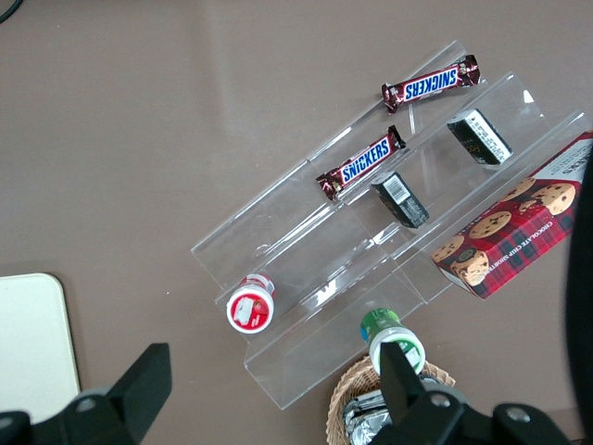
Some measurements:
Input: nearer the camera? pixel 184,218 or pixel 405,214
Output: pixel 405,214
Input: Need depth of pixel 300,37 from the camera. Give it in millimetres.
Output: about 558 mm
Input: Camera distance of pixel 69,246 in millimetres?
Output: about 582 mm
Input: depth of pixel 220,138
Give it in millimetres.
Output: about 572 mm
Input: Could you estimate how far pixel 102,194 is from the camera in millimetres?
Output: about 574 mm
